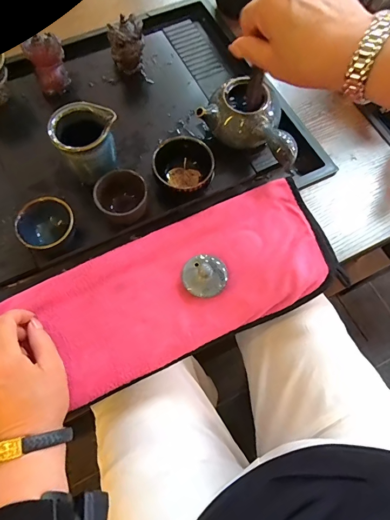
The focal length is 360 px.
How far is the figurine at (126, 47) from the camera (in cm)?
50.6
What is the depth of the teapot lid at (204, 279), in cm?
38.9
